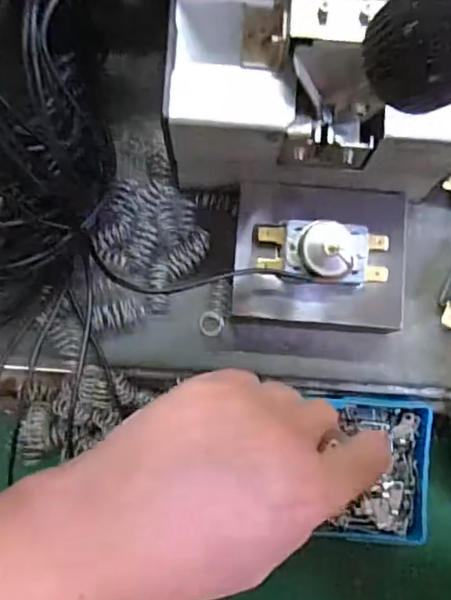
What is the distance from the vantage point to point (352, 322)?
0.28 metres

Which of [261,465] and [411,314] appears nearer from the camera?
[261,465]

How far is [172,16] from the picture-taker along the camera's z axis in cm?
23.1

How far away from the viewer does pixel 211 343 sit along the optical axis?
29.1 cm

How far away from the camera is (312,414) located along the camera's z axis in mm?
253

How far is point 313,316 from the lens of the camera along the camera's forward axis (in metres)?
0.27

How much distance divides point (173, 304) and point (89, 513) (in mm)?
118

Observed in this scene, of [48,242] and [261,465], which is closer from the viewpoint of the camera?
[261,465]

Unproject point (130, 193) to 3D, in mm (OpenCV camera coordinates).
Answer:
(-47, -53, 293)

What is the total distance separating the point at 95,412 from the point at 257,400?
95 mm

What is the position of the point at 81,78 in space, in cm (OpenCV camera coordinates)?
(-6.9, -10.6, 28.2)

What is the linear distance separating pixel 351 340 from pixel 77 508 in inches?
6.14

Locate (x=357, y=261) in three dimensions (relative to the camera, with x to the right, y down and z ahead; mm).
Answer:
(60, -17, 264)

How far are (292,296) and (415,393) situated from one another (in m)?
0.09

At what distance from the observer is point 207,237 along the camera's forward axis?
29.2cm

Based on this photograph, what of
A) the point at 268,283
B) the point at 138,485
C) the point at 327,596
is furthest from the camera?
the point at 327,596

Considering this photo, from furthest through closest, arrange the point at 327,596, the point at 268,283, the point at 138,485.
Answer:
the point at 327,596
the point at 268,283
the point at 138,485

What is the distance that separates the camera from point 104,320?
285mm

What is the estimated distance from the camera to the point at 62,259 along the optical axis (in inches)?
11.00

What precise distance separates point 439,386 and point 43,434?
0.674 ft

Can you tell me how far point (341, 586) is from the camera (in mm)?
314

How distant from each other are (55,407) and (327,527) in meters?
0.15

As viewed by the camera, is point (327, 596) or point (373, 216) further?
point (327, 596)
